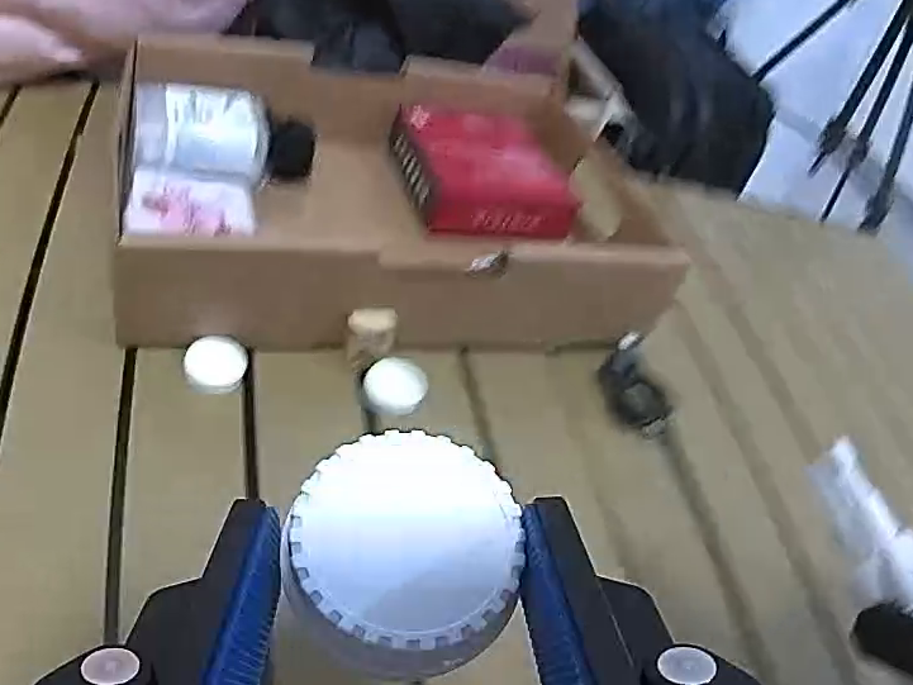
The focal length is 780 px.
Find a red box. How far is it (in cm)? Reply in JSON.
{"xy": [475, 174], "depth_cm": 48.5}
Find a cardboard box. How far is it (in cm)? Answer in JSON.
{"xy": [440, 294], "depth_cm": 38.4}
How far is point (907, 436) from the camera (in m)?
0.485
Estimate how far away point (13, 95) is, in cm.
49.4
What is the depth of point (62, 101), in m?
0.497
